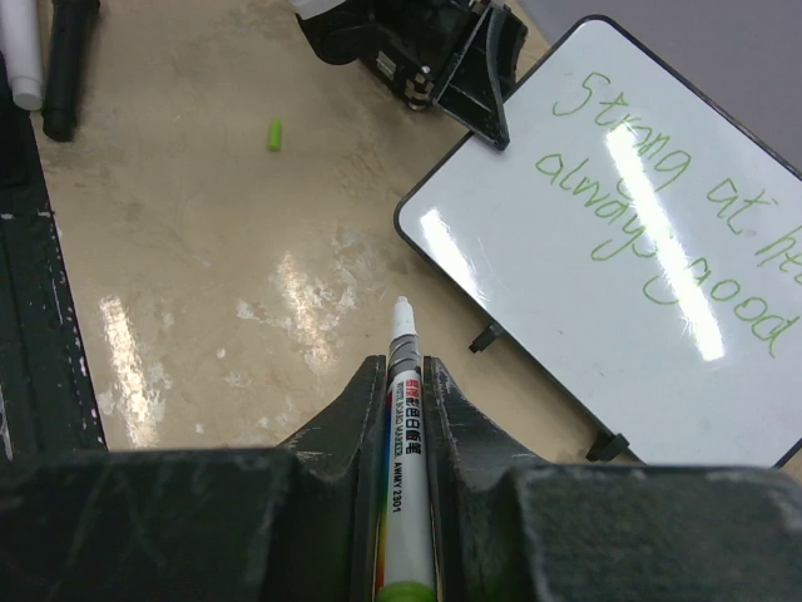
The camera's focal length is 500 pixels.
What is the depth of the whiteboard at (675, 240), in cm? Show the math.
True size ≈ 27.9 cm
Opposite edges: (551, 374), (763, 148)
Apparent size = sqrt((763 - 551)^2 + (374 - 148)^2) = 310 px
Depth = focal length * true size / apparent size = 500 * 27.9 / 310 = 45.0 cm
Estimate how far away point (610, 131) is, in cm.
47.0
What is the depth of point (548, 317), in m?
0.477
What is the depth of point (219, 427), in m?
0.429
